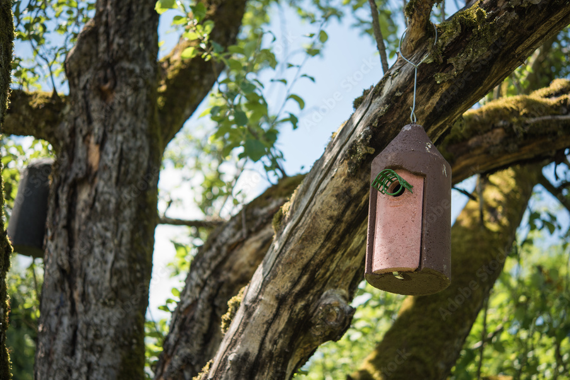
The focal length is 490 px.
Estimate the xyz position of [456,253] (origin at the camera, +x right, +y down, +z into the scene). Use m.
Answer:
(1.43, 0.53, 4.02)

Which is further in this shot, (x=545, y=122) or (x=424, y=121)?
(x=545, y=122)

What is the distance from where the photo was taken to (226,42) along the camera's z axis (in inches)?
174

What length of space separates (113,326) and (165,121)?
1.70 m

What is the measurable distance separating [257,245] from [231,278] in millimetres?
283

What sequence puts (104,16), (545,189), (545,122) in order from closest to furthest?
(545,122) < (104,16) < (545,189)

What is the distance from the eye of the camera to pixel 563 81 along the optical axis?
10.4ft

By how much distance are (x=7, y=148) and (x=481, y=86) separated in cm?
440

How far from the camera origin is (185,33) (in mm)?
3231

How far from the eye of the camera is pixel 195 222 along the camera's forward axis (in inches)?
180

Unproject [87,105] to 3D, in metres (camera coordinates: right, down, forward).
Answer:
(-1.39, -0.59, 3.47)

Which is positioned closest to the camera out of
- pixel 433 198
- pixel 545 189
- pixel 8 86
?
pixel 433 198

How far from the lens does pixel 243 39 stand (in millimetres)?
7574

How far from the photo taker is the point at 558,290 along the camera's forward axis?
5388mm

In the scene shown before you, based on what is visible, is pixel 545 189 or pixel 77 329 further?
pixel 545 189

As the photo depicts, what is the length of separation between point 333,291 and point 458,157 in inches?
53.7

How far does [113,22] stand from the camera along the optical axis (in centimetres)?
356

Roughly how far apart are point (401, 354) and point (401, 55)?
2.33 metres

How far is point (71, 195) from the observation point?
132 inches

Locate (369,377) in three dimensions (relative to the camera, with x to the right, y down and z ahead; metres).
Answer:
(0.62, 1.39, 3.59)

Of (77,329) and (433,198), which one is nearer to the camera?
(433,198)

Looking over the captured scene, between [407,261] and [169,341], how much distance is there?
1.94m

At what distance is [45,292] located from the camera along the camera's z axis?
3219mm
